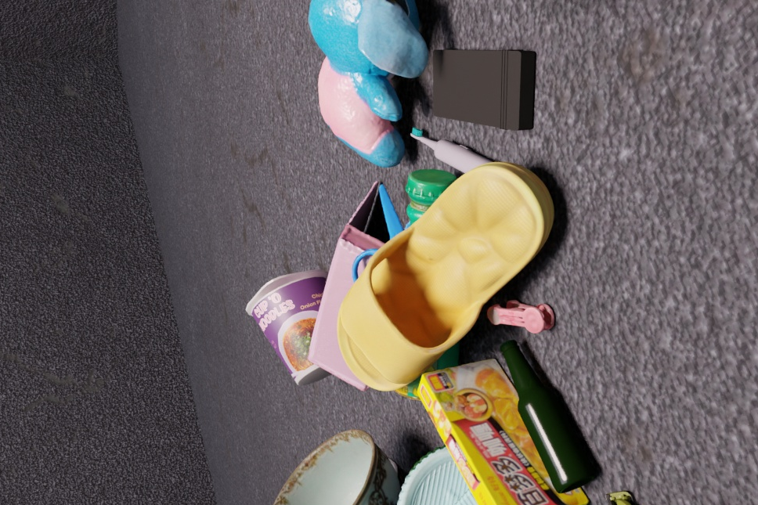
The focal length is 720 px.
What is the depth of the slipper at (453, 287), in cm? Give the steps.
Opposite edges: (348, 367), (538, 176)
Actual size parallel to the image plane ≈ 21.4 cm
Size in pixels = √((538 - 348)² + (367 - 176)²) = 269 px
Distance from the camera = focal length · actual size / size in pixels = 720 · 21.4 / 269 = 57.3 cm
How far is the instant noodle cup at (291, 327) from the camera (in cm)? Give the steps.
Opposite edges: (299, 272), (299, 385)
Actual size parallel to the image plane ≈ 15.1 cm
Size in pixels = 385 - 272 = 113 px
Distance from the camera = focal length · actual size / size in pixels = 720 · 15.1 / 113 = 96.2 cm
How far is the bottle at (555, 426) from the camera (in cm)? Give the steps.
Opposite edges: (511, 339), (580, 486)
Actual size parallel to the image plane ≈ 12.5 cm
Size in pixels = √((580 - 511)² + (486 - 339)²) = 162 px
Distance from the camera = focal length · actual size / size in pixels = 720 · 12.5 / 162 = 55.6 cm
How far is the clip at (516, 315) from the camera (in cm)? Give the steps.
Opposite edges: (486, 312), (554, 320)
Actual size parallel to the image plane ≈ 5.4 cm
Size in pixels = √((554 - 486)² + (320 - 312)²) = 68 px
Distance from the camera = focal length · actual size / size in pixels = 720 · 5.4 / 68 = 57.2 cm
